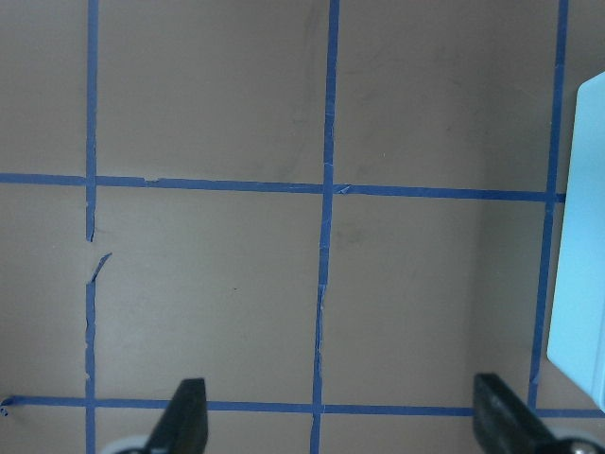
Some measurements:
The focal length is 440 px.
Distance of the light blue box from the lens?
Close to 42.2 centimetres.
